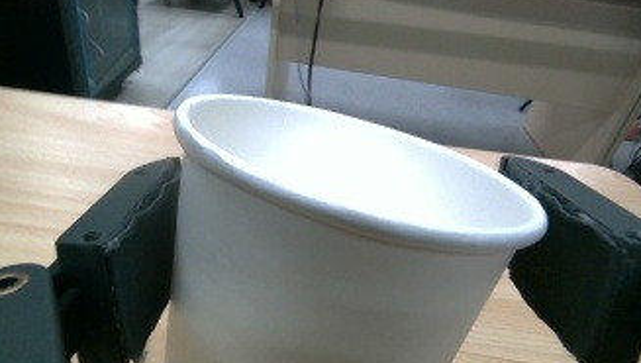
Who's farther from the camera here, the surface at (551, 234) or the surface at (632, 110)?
surface at (632, 110)
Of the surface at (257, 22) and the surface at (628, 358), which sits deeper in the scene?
surface at (257, 22)
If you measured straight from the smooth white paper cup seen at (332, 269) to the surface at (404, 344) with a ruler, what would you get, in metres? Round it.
0.02
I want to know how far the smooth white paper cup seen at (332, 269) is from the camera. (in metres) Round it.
0.06
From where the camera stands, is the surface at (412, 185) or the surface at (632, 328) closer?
surface at (632, 328)
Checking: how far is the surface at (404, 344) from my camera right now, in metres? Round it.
0.06
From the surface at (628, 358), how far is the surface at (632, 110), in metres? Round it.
1.63
